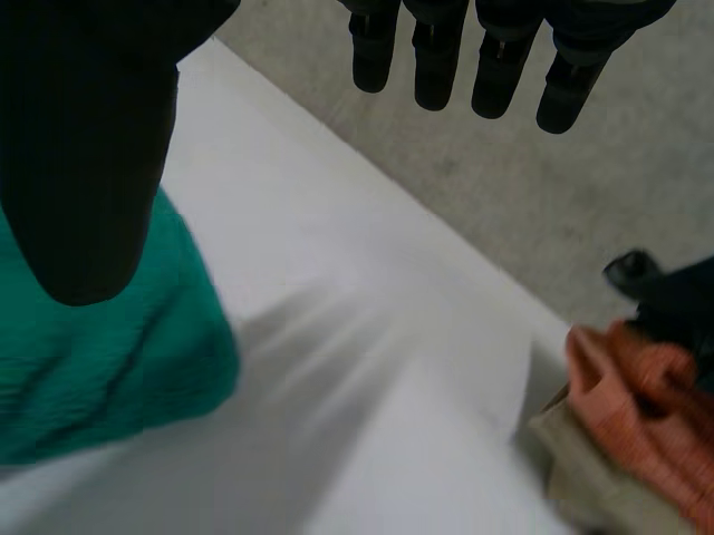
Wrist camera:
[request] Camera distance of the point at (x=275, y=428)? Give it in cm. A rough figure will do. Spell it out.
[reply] Twenty-two centimetres.
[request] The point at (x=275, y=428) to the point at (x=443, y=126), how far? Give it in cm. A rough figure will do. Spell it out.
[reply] Fifty-seven centimetres.
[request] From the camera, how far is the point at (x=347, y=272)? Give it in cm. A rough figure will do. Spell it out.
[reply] Thirty-eight centimetres.
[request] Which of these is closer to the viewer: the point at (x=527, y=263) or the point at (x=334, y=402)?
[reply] The point at (x=334, y=402).
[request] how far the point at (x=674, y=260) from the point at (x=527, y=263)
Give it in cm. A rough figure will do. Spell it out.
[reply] Nineteen centimetres.
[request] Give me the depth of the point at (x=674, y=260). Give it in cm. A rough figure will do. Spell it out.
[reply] Fifty-nine centimetres.
